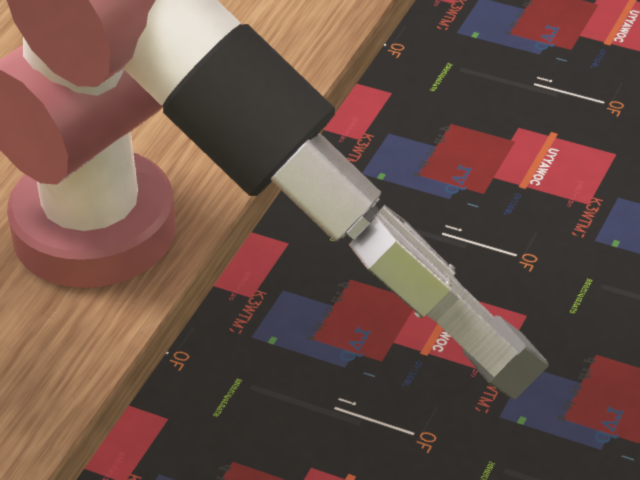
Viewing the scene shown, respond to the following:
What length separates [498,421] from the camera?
2.363m

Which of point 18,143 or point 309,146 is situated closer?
point 309,146

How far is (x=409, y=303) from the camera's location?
1.189m

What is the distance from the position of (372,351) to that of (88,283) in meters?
1.025

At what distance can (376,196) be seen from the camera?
123.4 cm

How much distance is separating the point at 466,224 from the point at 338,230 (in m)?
1.411

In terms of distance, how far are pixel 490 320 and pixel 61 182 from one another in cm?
33.0

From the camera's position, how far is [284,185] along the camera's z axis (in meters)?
1.194

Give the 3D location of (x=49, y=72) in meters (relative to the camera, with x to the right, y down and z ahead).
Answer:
(-0.172, -0.106, 1.349)

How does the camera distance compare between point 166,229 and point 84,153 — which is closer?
point 84,153

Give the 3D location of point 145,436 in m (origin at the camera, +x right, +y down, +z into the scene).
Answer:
(-0.194, 0.219, 2.365)

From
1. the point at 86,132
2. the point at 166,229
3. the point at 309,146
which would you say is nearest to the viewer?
the point at 309,146

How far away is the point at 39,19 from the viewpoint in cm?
122.2

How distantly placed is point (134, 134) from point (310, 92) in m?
0.378

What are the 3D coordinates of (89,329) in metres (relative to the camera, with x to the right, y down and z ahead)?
(-0.155, 0.060, 1.429)

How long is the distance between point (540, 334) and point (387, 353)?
0.587 feet

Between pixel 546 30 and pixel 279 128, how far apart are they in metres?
1.710

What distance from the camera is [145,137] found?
5.152 ft

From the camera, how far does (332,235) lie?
1195mm

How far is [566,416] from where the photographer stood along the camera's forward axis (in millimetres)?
2365

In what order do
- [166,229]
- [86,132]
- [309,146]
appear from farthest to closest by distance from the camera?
[166,229]
[86,132]
[309,146]

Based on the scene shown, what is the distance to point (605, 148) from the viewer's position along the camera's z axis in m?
2.687

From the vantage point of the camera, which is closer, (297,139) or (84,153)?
(297,139)
